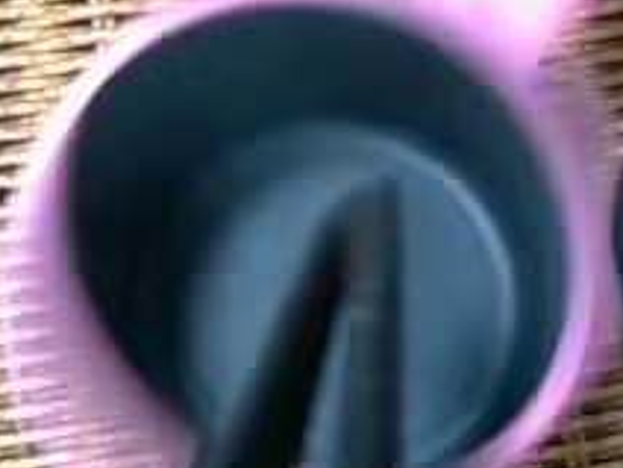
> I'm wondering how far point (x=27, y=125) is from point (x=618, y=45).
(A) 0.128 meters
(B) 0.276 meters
A
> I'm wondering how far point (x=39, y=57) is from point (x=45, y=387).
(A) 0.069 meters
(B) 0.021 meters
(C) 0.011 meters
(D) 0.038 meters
A
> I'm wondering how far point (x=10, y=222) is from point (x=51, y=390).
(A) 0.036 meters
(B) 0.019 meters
A
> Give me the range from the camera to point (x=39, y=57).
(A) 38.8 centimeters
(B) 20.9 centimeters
B
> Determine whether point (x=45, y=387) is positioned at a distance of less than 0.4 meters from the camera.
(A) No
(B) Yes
B
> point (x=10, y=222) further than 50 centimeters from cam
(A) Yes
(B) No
B
